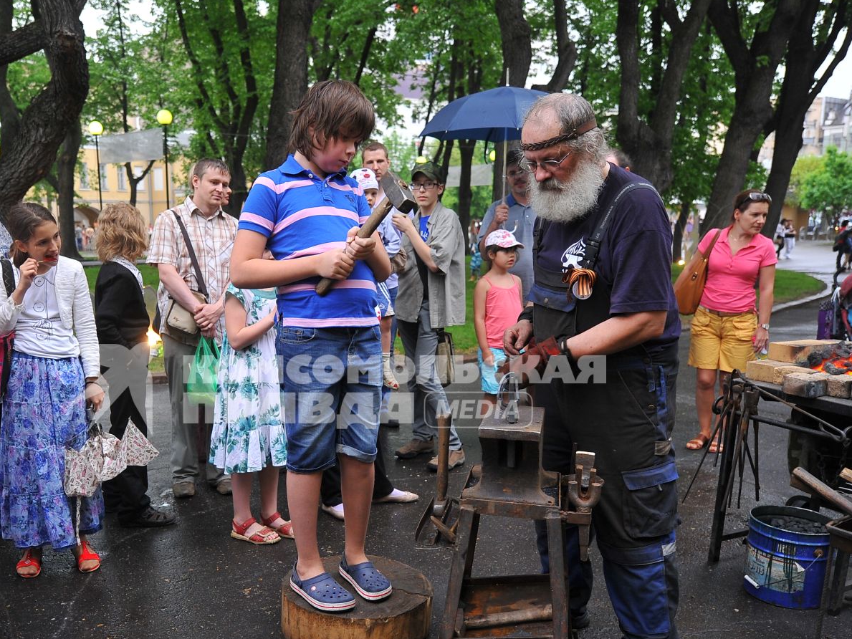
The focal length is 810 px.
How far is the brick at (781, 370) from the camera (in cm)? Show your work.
Opposite edges: (748, 362), (807, 372)
Actual size: about 30.7 cm
Size in the image = sqrt((807 - 748)^2 + (372 - 362)^2) = 60 px
Depth = focal length * actual size / size in the image = 810 * 30.7 / 60 = 414.4 cm
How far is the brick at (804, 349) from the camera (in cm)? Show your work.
Opposite edges: (768, 348), (839, 342)
Actual size: about 39.6 cm
Size in the image = sqrt((839 - 768)^2 + (348 - 342)^2) = 71 px
Depth = focal length * actual size / size in the image = 810 * 39.6 / 71 = 451.8 cm
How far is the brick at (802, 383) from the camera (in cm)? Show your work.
Opposite edges: (782, 384), (826, 384)
Actual size: about 21.3 cm
Size in the image = 826 - 782 = 44 px
Depth = focal length * actual size / size in the image = 810 * 21.3 / 44 = 392.1 cm
